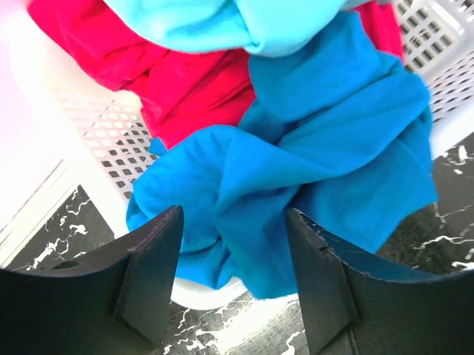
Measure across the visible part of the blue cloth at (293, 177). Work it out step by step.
Actual size: about 20.7 cm
Endpoints: (191, 280), (403, 68)
Apparent size = sqrt((403 - 191)^2 + (280 - 68)^2) = 300 px
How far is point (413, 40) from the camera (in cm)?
25.9
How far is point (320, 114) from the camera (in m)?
0.20
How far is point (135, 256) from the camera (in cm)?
8.6
